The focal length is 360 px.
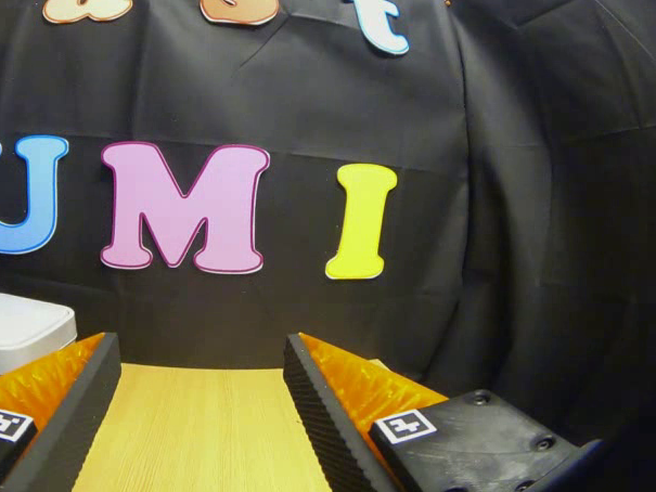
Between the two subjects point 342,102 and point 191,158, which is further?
point 342,102

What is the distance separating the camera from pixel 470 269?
985 millimetres

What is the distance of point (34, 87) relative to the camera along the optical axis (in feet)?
1.490

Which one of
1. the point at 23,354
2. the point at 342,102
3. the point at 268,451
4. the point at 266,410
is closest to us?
the point at 23,354

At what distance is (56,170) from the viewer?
0.518m

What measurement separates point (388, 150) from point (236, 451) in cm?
80.3

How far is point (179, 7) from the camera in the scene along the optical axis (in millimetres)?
561

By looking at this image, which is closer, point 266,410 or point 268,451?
point 268,451

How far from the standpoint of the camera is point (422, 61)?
859 mm

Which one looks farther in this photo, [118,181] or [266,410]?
[266,410]

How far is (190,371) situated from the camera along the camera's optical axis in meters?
0.767

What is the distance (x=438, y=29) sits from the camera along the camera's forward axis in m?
0.891

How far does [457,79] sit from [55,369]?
116.6cm

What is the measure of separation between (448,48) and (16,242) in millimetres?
1353

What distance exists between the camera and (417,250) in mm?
915

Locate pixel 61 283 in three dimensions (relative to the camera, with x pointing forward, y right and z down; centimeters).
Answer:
(57.4, -55.4, 11.4)

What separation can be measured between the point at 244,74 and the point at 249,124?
0.135 m

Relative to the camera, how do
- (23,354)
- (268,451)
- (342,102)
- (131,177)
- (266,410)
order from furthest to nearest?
1. (342,102)
2. (266,410)
3. (131,177)
4. (268,451)
5. (23,354)

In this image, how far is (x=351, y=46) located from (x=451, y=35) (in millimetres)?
457

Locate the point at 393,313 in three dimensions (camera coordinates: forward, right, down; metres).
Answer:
(0.925, 0.189, 0.208)

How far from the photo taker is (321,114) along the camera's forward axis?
2.427 ft

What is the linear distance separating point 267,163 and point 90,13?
1.958ft

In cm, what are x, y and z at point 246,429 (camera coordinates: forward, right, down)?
(58.8, -11.7, 41.8)
